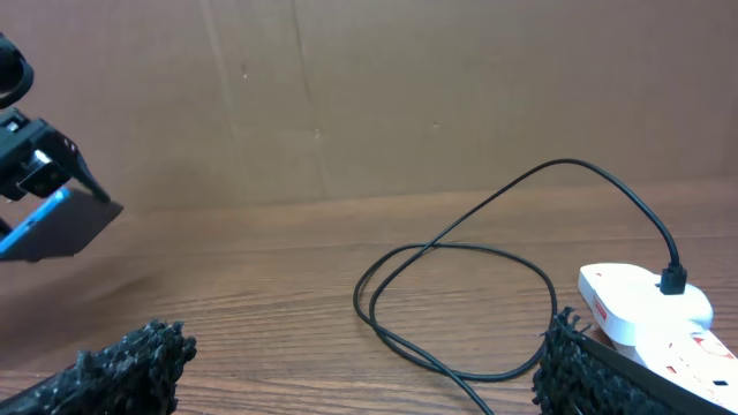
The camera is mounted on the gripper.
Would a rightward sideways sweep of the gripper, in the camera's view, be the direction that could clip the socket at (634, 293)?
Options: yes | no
yes
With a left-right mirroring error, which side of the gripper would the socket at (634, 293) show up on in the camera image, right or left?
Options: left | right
left
